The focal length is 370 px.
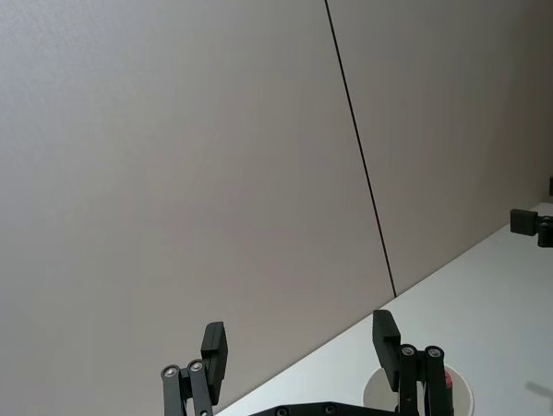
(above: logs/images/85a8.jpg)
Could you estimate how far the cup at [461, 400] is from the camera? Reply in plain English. It's roughly 28.9 centimetres from the lens.
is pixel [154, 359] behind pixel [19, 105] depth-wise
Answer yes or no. Yes.
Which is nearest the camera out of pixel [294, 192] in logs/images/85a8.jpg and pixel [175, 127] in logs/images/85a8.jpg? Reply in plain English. Pixel [175, 127] in logs/images/85a8.jpg is closer to the camera.
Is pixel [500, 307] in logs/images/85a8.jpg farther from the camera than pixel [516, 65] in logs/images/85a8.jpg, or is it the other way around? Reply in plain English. pixel [516, 65] in logs/images/85a8.jpg
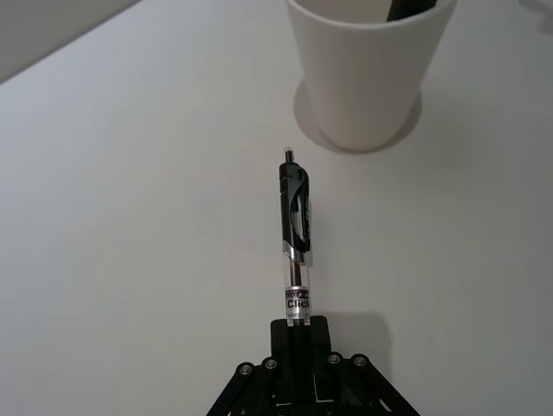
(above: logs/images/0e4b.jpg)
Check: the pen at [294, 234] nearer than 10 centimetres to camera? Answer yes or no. No.
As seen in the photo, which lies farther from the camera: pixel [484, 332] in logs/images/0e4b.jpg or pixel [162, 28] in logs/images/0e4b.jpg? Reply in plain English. Pixel [162, 28] in logs/images/0e4b.jpg lies farther out.
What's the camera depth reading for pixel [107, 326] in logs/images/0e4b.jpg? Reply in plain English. Close to 22.7 centimetres.
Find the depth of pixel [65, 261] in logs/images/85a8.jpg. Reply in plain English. 38.3 centimetres, roughly.
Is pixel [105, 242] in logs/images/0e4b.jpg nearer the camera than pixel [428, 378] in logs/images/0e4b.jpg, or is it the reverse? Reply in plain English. Looks like pixel [428, 378] in logs/images/0e4b.jpg.
